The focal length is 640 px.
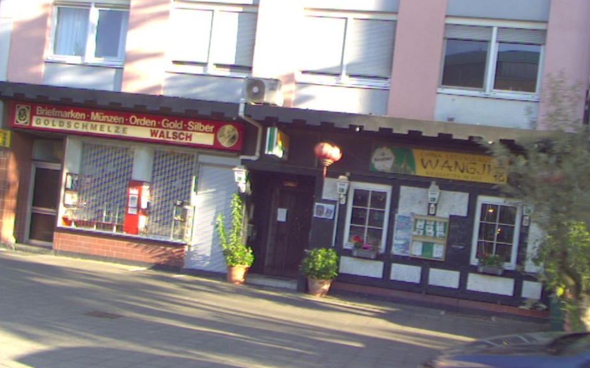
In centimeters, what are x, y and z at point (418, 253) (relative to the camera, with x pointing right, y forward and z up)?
(275, 1382, -148)

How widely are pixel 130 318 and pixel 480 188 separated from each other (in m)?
7.90

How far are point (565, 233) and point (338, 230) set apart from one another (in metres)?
8.62

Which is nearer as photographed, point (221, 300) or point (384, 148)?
point (221, 300)

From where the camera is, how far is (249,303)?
466 inches

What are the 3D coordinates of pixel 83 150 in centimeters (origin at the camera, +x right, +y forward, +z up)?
(-533, 1670, 77)

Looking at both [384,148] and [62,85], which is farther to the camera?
[62,85]

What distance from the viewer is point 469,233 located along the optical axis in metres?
13.6

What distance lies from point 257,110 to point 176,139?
2.66m

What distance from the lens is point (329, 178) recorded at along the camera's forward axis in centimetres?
1447

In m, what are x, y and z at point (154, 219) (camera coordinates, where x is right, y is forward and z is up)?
(-3.45, 15.98, -0.87)

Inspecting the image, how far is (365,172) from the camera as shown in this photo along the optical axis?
1429 cm

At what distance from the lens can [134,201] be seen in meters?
15.8

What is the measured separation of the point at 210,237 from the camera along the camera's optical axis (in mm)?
15272

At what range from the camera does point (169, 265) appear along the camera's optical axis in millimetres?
15351

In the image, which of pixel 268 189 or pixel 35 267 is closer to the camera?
pixel 35 267

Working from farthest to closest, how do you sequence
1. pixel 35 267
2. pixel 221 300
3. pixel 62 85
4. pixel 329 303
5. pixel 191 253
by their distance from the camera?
pixel 62 85 → pixel 191 253 → pixel 35 267 → pixel 329 303 → pixel 221 300

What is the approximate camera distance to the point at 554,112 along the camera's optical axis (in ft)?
19.0

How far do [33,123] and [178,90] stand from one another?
12.4ft

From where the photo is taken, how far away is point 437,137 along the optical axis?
12980 mm

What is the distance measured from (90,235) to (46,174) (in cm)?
239

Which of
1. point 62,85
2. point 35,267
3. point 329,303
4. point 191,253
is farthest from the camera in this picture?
point 62,85

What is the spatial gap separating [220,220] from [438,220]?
16.0 ft
